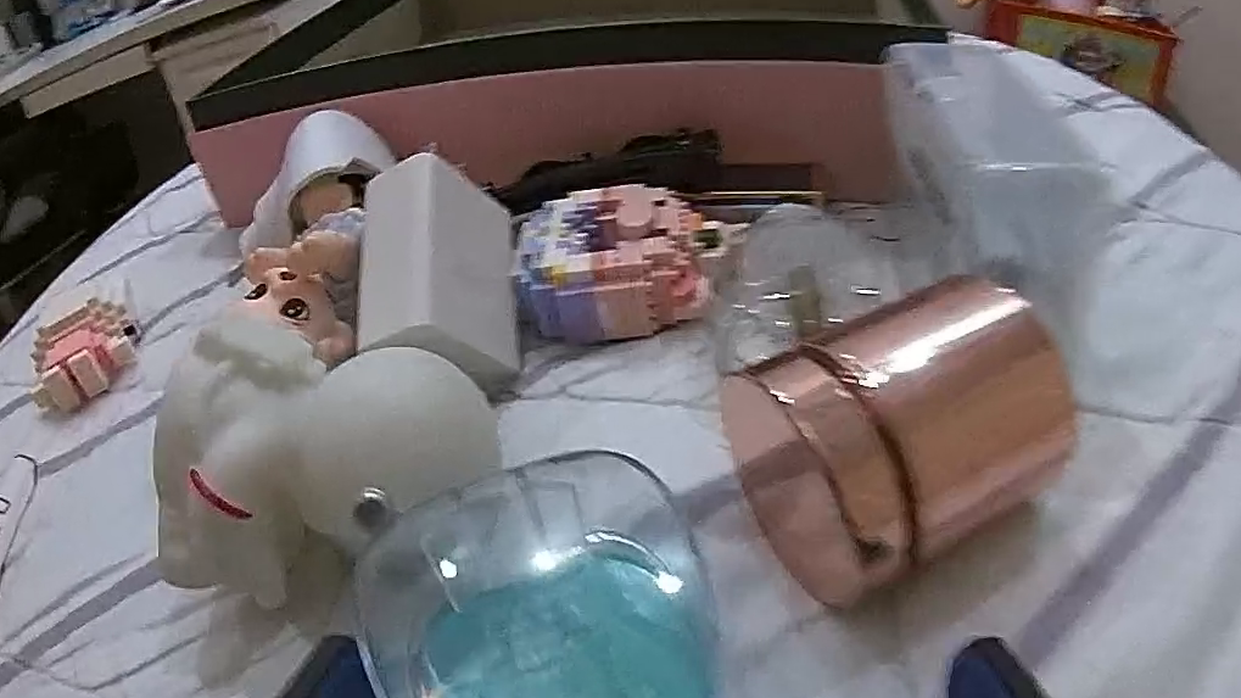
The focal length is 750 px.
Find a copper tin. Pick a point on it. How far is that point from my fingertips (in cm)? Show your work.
Where the fingertips would meet: at (664, 650), depth ≈ 12.9 cm
Copper tin: at (952, 373), depth ≈ 11.5 cm
Ahead = object depth - fingertip depth = 11.5 - 12.9 = -1.4 cm
Right of the fingertips ≈ 4.7 cm
Down from the fingertips ≈ -4.8 cm
Total distance = √(ahead² + right² + down²) = √((-1.4)² + 4.7² + (-4.8)²) = 6.9 cm
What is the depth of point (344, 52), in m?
0.330
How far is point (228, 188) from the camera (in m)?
0.256
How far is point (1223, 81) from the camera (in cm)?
104.2
